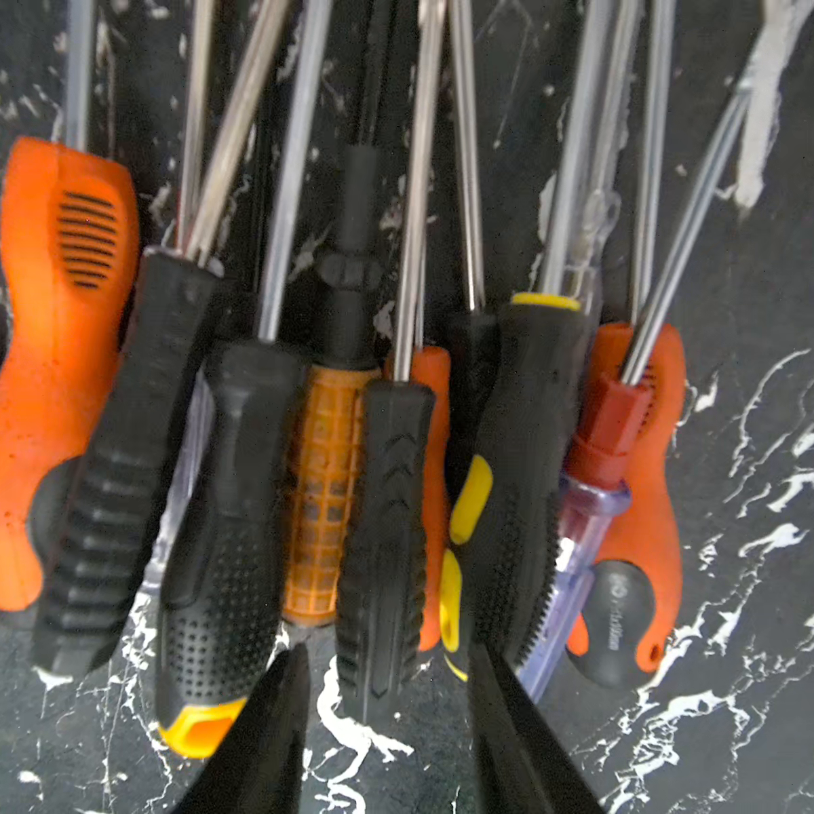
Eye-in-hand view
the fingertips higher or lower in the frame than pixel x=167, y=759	higher
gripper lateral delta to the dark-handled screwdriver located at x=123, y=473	1.9 inches to the left
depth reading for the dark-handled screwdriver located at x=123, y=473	3.2 inches
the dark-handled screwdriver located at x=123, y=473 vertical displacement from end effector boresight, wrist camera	1.7 inches up
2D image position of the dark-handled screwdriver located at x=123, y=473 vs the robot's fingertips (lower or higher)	higher
